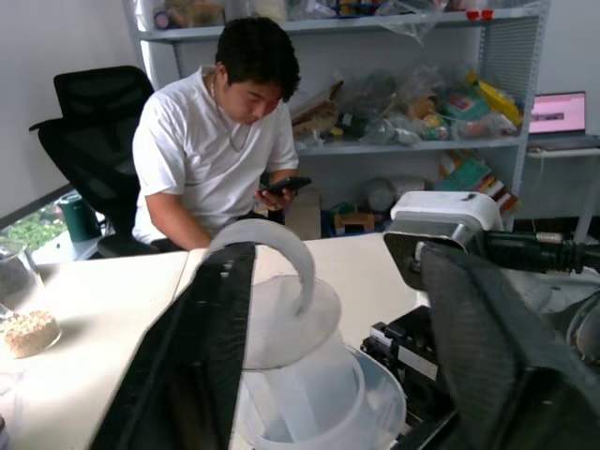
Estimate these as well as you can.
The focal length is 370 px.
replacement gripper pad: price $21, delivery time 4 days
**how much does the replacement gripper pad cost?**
the replacement gripper pad costs $21.

**Report the point-to-point distance between the surface at (90,352) and the seated person at (220,158).**
0.685 meters

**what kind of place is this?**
it looks like an indoor workspace or lab with a pale table and packed storage shelves.

**Estimate depth: the seated person at (220,158).**
1.020 meters

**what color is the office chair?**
black

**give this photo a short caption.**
robot gripper at a cluttered workspace

**Depth-wise, the surface at (286,82) or the surface at (90,352): which comes first?**
The surface at (90,352)

